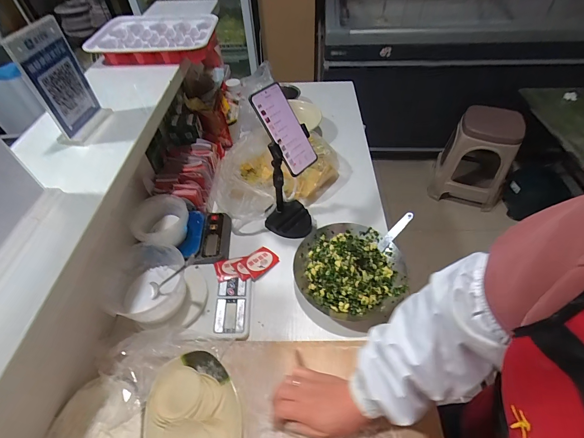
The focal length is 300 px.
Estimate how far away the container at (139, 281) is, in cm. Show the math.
Endpoints: (101, 284), (186, 284)
Real span ≈ 16.0 cm
Span in the image = 186 − 101 = 85 px
Depth = focal length × real span / span in the image = 300 × 16.0 / 85 = 56.5 cm
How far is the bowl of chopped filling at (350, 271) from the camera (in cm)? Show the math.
Endpoints: (293, 277), (407, 277)
Real span ≈ 23.2 cm
Span in the image = 407 − 293 = 114 px
Depth = focal length × real span / span in the image = 300 × 23.2 / 114 = 61.1 cm
